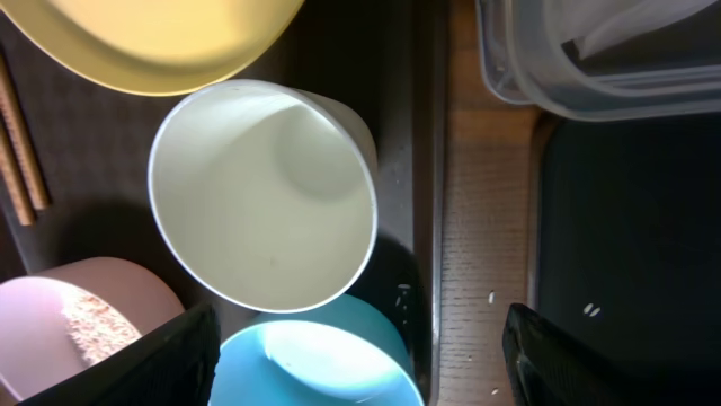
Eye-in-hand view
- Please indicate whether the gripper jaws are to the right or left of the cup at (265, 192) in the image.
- Right
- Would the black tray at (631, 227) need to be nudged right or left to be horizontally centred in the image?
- Left
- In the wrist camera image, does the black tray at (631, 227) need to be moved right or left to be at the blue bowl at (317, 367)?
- Left
